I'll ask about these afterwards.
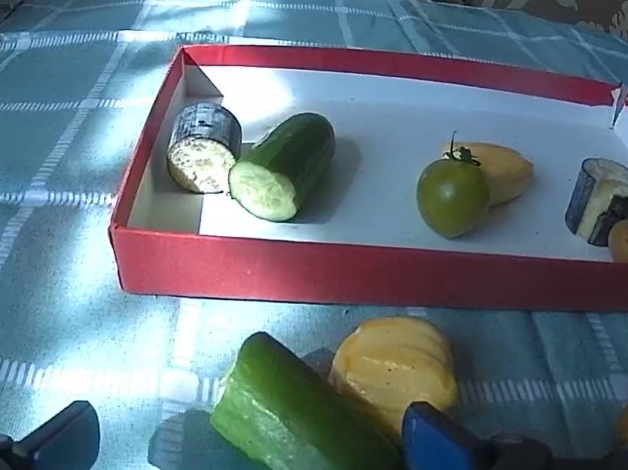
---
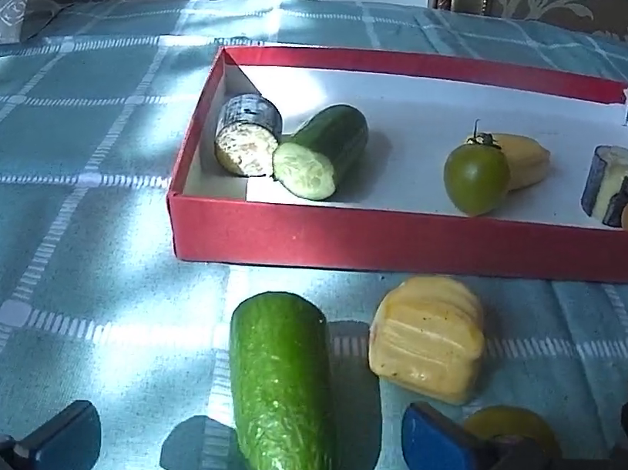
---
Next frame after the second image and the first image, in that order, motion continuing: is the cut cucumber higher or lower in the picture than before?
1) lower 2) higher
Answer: 1)
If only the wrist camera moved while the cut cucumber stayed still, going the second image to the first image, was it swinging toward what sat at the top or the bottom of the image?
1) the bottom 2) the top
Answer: 2)
